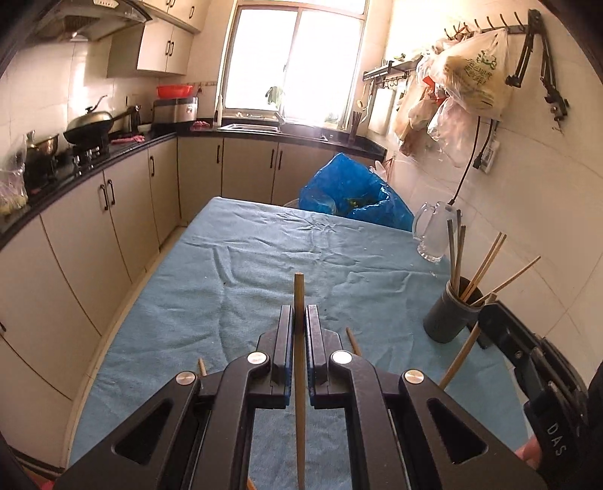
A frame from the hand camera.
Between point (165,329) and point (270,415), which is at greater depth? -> point (165,329)
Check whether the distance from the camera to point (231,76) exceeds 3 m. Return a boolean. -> false
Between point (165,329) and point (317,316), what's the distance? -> about 0.269 m
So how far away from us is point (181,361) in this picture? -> about 0.244 m
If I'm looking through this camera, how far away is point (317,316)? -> about 0.108 m
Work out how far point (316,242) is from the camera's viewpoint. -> about 0.529 m
